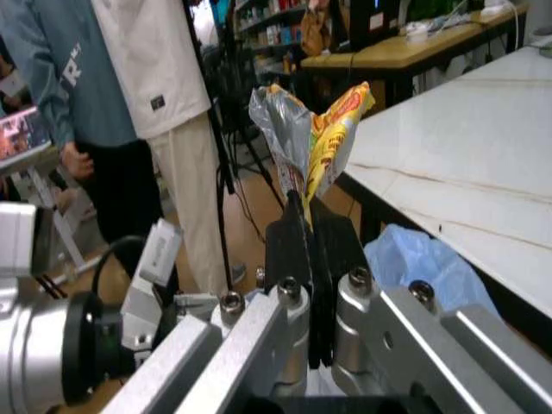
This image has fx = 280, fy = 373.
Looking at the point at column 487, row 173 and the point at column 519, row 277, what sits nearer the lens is the point at column 519, row 277.
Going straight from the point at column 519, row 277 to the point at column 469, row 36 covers 133.7 centimeters.
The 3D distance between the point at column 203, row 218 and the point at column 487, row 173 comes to 91.8 centimeters.
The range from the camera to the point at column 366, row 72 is 138.0 centimeters.
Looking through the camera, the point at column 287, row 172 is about 14.9 centimeters away.
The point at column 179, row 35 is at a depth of 89.8 centimeters.
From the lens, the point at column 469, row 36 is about 123.5 centimeters away.
